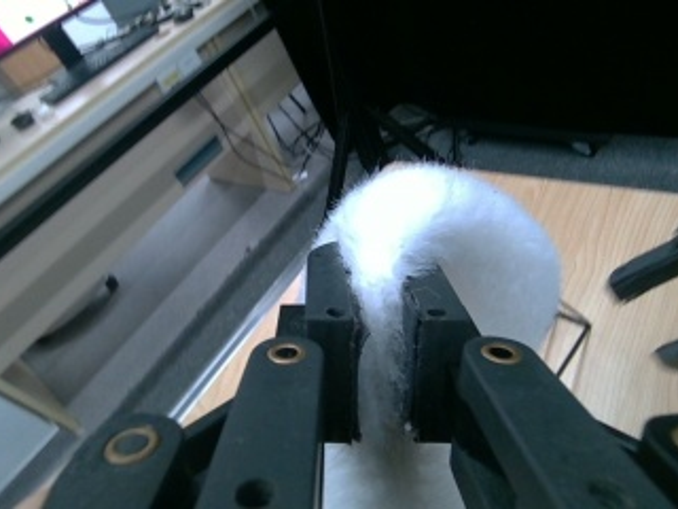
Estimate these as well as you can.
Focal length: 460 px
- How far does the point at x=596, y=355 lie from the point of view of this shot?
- 45.3 cm.
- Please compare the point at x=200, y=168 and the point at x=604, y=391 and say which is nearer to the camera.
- The point at x=604, y=391.
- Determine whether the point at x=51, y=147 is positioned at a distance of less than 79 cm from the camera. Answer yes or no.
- No.
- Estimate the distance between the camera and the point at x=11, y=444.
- 126.5 cm.
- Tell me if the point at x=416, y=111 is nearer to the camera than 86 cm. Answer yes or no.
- No.
